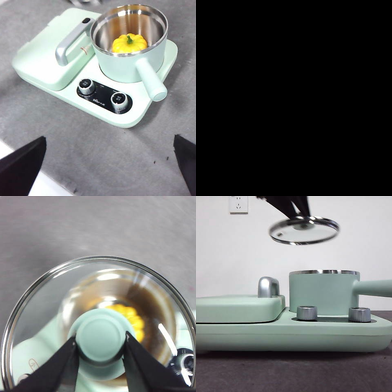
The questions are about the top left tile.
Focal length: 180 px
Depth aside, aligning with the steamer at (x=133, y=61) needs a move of 44 mm to the right and 10 mm up.
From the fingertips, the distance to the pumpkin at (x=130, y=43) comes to 293 mm.
